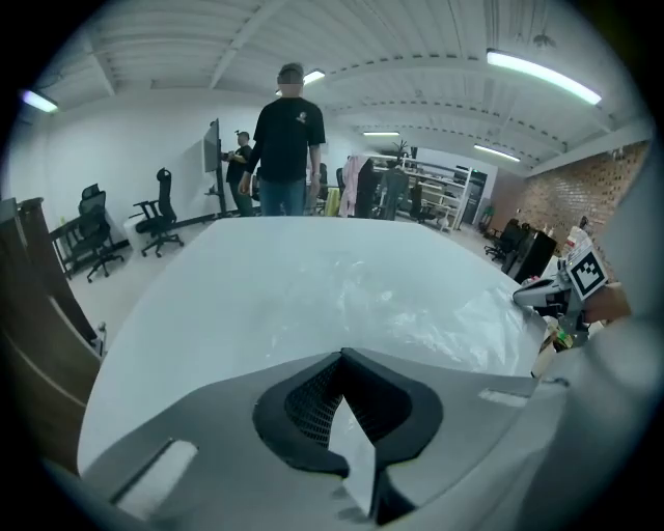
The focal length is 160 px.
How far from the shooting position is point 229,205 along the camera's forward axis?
114.95 inches

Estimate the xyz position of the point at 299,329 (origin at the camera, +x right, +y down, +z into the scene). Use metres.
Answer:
(-0.040, 0.068, 0.162)

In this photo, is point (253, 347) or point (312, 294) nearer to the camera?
point (253, 347)

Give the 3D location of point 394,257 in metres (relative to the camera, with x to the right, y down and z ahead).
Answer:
(0.131, -0.021, 0.338)

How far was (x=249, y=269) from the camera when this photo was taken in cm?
24.1

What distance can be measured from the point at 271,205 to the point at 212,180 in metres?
2.653

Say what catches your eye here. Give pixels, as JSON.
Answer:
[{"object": "film", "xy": [486, 328]}]

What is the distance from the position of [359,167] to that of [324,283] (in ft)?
5.221

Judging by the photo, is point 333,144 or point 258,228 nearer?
point 258,228

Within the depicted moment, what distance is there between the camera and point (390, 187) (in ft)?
7.839

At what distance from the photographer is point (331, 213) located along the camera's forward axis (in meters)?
2.609

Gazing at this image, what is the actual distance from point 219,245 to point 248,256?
9.7 centimetres

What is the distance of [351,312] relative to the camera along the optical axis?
0.633 feet

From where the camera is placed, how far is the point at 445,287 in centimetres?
26.2

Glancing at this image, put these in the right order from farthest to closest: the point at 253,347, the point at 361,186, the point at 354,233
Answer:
1. the point at 361,186
2. the point at 354,233
3. the point at 253,347

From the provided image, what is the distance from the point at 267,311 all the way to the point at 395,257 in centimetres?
28.1

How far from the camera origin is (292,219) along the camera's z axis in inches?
18.87

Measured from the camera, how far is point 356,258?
0.312 metres
